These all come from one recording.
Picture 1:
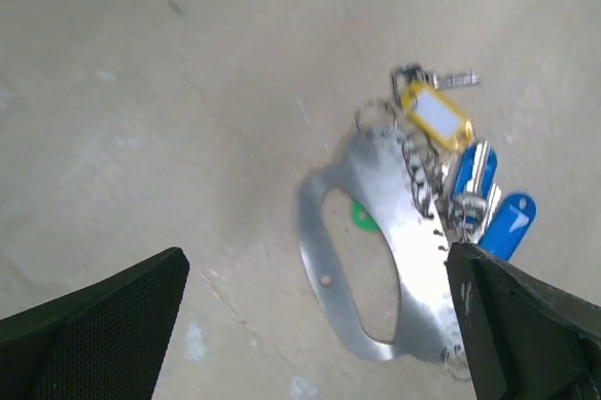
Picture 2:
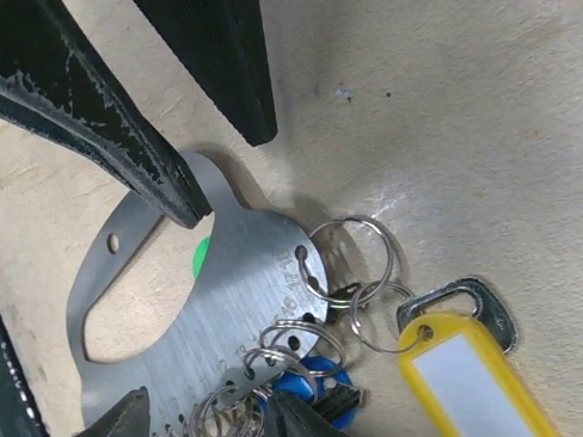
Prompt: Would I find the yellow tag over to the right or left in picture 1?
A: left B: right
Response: B: right

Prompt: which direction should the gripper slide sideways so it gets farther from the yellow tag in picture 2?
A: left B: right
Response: A: left

